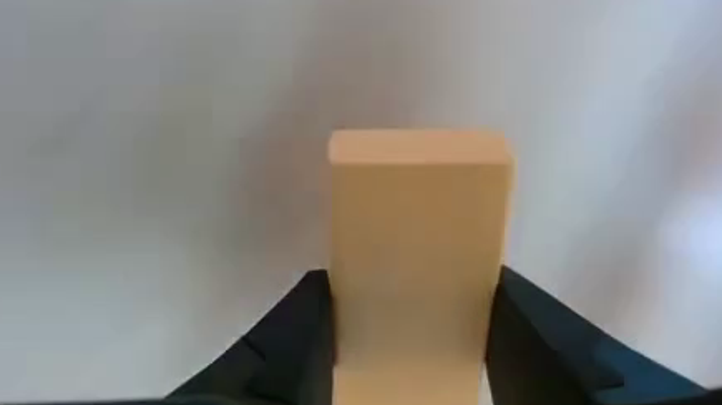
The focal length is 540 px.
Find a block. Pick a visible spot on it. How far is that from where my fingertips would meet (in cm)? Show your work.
Where the fingertips would meet: at (400, 297), depth ≈ 11.0 cm
Block: at (420, 180), depth ≈ 8.8 cm
Forward = object depth - fingertip depth = 8.8 - 11.0 = -2.2 cm
Right of the fingertips ≈ 0.1 cm
Down from the fingertips ≈ -2.3 cm
Distance = √(forward² + right² + down²) = √((-2.2)² + 0.1² + (-2.3)²) = 3.2 cm
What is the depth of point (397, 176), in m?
0.088
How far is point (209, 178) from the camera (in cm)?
12.1
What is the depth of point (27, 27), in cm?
10.3
